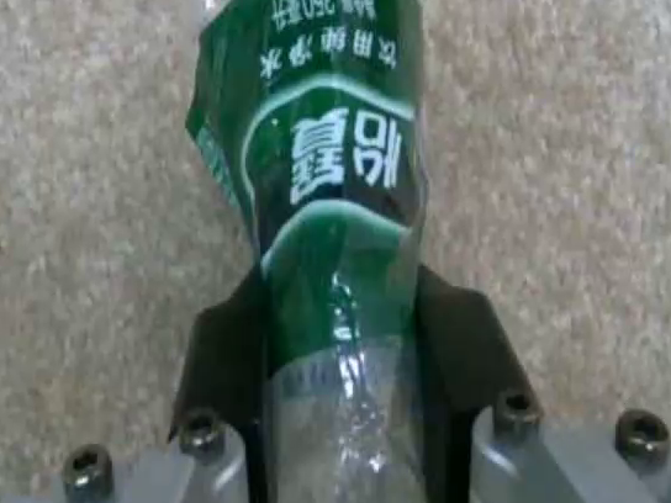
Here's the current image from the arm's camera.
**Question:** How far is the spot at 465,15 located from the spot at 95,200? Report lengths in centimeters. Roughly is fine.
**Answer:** 11cm.

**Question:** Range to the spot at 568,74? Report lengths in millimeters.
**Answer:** 187mm.

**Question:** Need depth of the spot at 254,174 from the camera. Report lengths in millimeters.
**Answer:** 123mm.

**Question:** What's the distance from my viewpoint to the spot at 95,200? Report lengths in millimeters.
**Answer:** 151mm.

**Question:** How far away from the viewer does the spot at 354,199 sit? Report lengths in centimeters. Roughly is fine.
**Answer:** 12cm.

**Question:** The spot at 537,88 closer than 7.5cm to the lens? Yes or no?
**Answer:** No.

